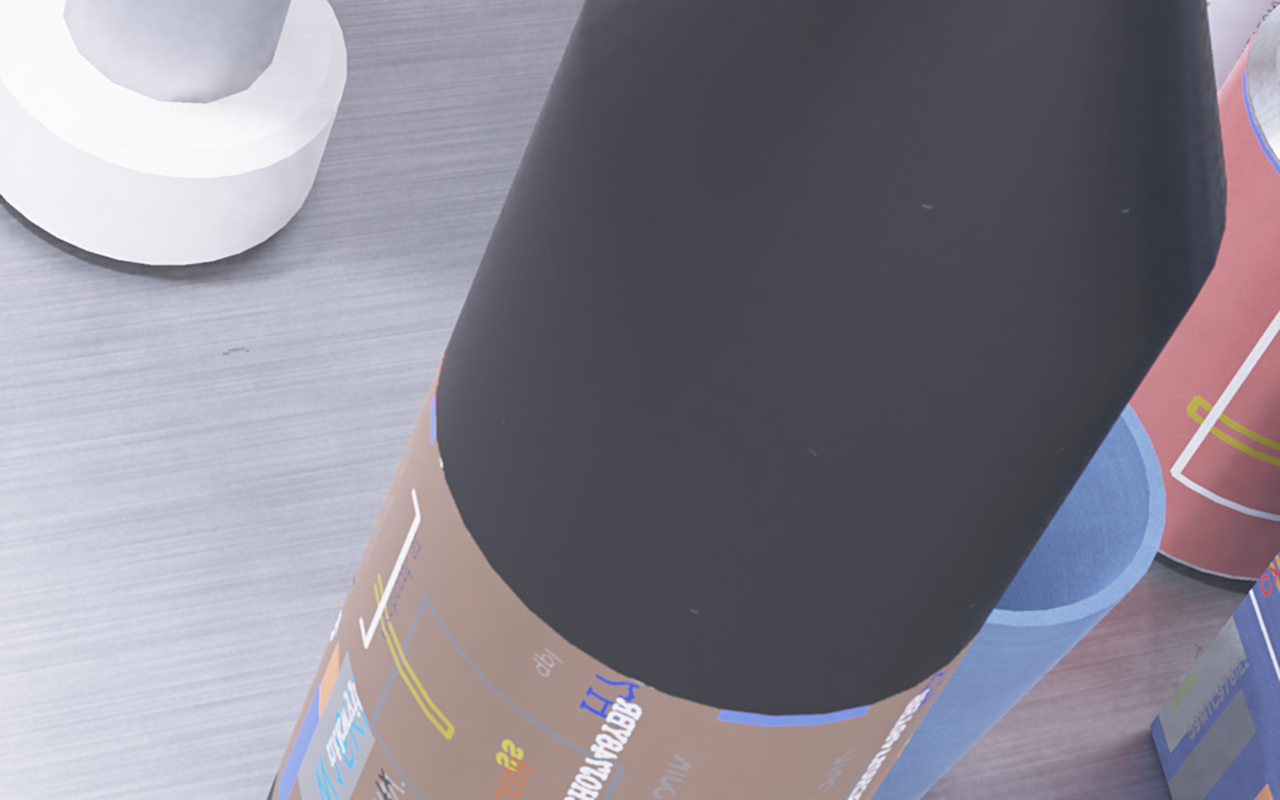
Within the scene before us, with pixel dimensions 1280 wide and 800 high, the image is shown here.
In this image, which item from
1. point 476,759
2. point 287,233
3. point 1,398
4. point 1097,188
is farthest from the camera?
point 287,233

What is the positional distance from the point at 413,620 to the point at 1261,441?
24.2 cm

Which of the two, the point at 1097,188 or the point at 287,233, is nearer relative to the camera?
the point at 1097,188

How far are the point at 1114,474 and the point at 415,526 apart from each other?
173mm

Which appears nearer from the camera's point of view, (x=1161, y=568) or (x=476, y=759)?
(x=476, y=759)

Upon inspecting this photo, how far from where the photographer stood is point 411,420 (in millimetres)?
702

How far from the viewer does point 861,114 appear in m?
0.418

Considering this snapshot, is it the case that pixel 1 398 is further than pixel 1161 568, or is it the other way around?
pixel 1161 568

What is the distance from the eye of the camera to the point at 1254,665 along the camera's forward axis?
2.195ft

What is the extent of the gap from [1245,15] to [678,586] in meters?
0.302

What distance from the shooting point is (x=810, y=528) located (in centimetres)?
45.4

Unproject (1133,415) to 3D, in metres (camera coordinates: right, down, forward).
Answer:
(0.089, 0.003, 0.636)

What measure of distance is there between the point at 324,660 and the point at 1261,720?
19.5 cm

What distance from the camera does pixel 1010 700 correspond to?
63.5 cm

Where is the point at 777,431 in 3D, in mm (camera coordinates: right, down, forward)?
(17, 4, 442)

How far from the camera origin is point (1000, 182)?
42.0 centimetres

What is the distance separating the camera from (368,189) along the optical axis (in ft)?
2.412

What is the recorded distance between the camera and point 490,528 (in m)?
0.488

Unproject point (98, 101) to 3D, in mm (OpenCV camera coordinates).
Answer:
(-104, -57, 682)

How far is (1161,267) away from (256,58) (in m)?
0.288

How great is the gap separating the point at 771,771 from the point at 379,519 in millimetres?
77

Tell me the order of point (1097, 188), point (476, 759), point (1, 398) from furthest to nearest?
point (1, 398) > point (476, 759) > point (1097, 188)

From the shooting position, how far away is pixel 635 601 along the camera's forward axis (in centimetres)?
47.5
